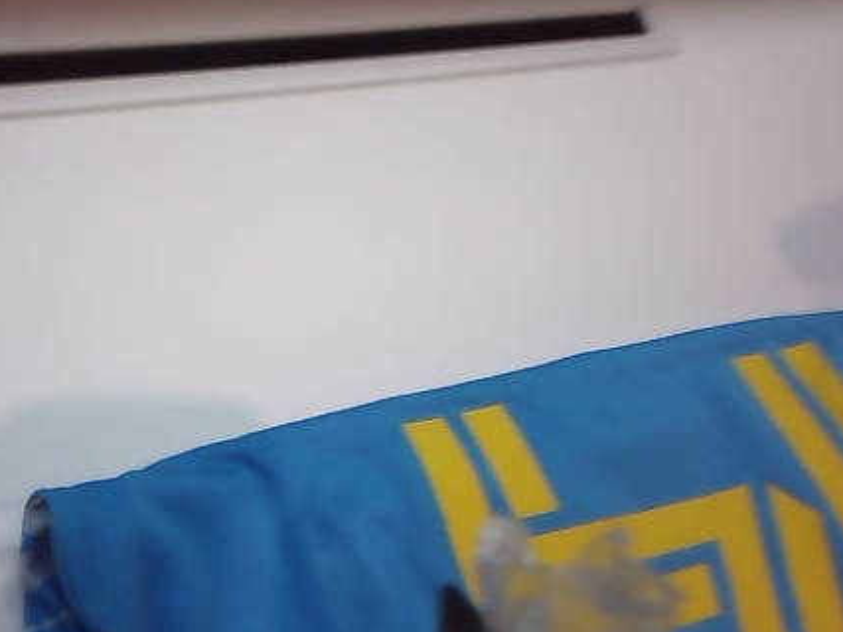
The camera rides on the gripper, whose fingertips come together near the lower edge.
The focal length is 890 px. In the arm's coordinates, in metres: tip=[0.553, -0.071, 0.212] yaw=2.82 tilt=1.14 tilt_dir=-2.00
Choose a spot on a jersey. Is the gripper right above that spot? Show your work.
Jersey: at (235, 575)
Where the gripper would land: below the image
Error right in the image ≈ 0.030 m
Error up in the image ≈ 0.048 m
Image right, in the arm's axes = (cos(yaw), sin(yaw)) = (cos(2.82), sin(2.82)) = (-0.949, 0.316)
Image up, in the arm's axes = (-sin(yaw), cos(yaw)) = (-0.316, -0.949)
Move = error right × image right + error up × image up = 0.030 × (-0.949, 0.316) + 0.048 × (-0.316, -0.949) = (-0.044, -0.036) m
Goal = tip + move = (0.553, -0.071) + (-0.044, -0.036) = (0.509, -0.107) m
Length of the move = √((-0.044)² + (-0.036)²) = 0.057 m
Lined up (within 0.02 m)? 0.057 ≥ 0.02, so no
